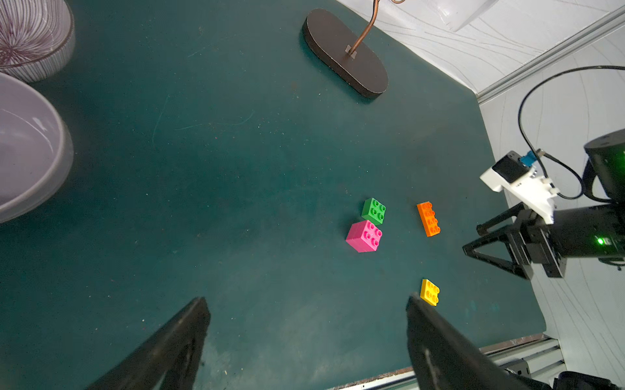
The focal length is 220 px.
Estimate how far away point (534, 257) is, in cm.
28.4
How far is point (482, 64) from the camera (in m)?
0.687
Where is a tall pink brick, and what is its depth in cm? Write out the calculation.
Pixel: (363, 236)
Edges: (358, 252), (370, 221)
Size in pixels = sqrt((370 - 358)^2 + (252 - 221)^2) = 33 px
Actual size ≈ 5.0 cm
Distance from the camera = focal length * actual size / size in pixels = 220 * 5.0 / 33 = 33.3 cm
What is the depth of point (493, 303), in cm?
46.7
